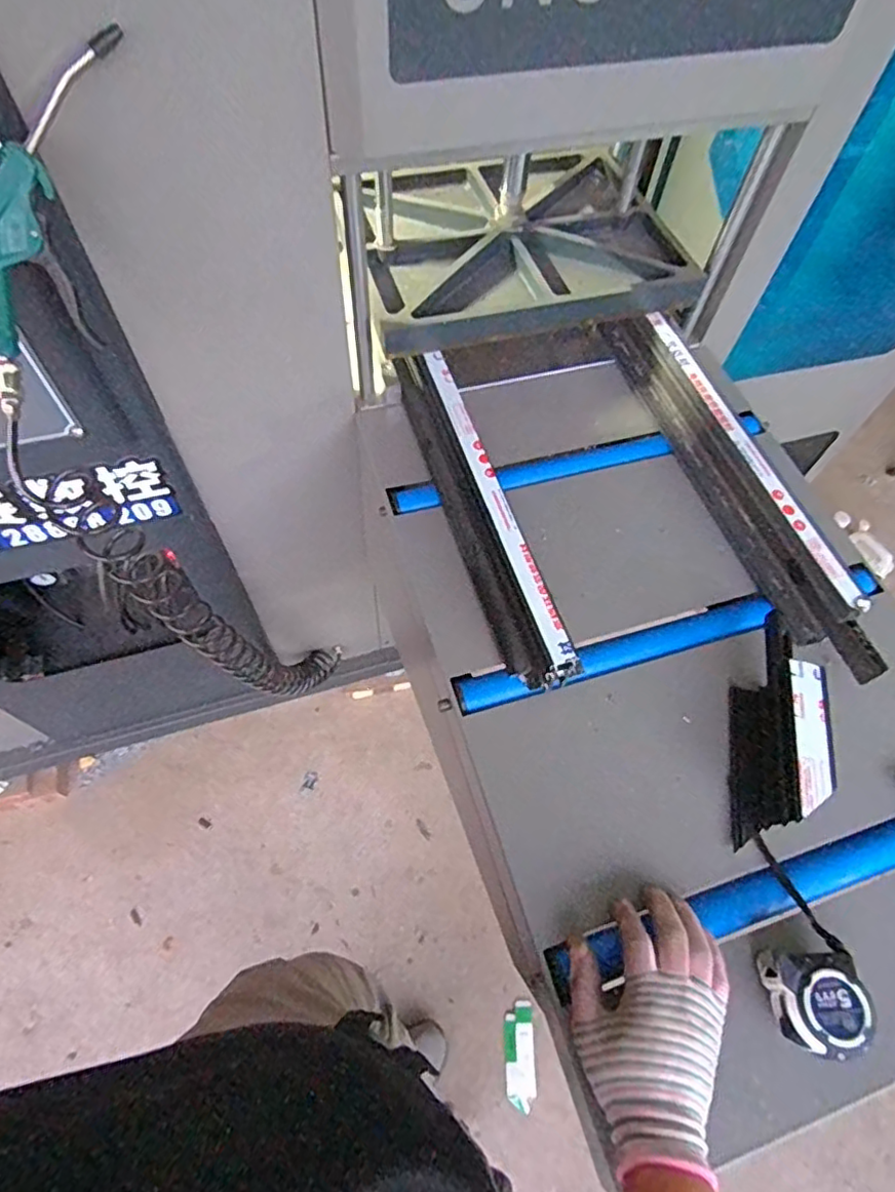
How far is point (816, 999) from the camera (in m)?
0.47
